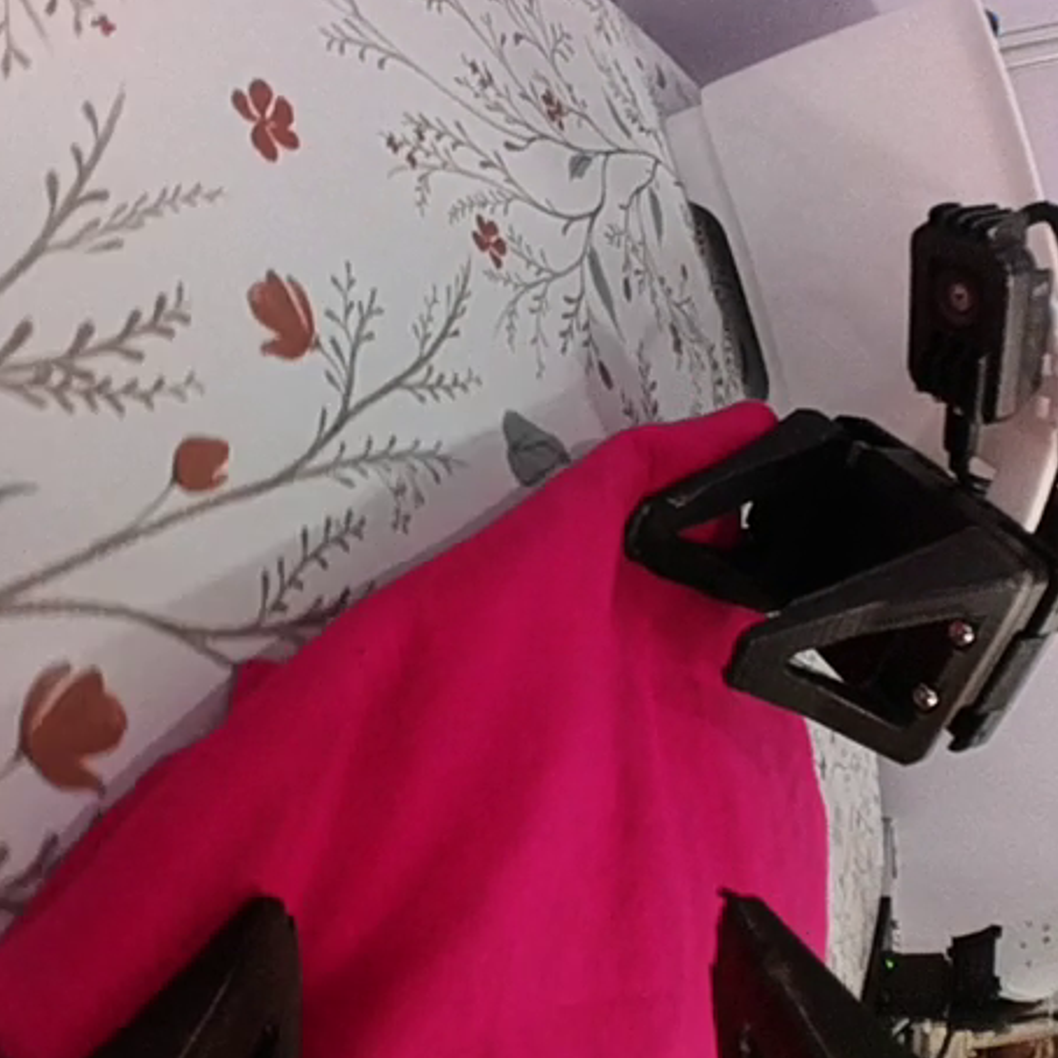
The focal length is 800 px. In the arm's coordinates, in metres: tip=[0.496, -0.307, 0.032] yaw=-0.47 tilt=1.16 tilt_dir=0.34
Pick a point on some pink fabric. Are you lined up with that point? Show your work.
Pink fabric: at (499, 788)
Spot straight below the gripper: (355, 910)
Offset right in the image ≈ 0.033 m
Offset up in the image ≈ 0.018 m
Image right, in the arm's axes = (cos(yaw), sin(yaw)) = (cos(-0.47), sin(-0.47)) = (0.892, -0.453)
Image up, in the arm's axes = (-sin(yaw), cos(yaw)) = (0.453, 0.892)
Move = offset right × image right + offset up × image up = 0.033 × (0.892, -0.453) + 0.018 × (0.453, 0.892) = (0.038, 0.001) m
New position = tip + move = (0.496, -0.307) + (0.038, 0.001) = (0.534, -0.306) m
Distance to move = √(0.038² + 0.001²) = 0.038 m
Lined up (within 0.02 m)? 0.038 ≥ 0.02, so no
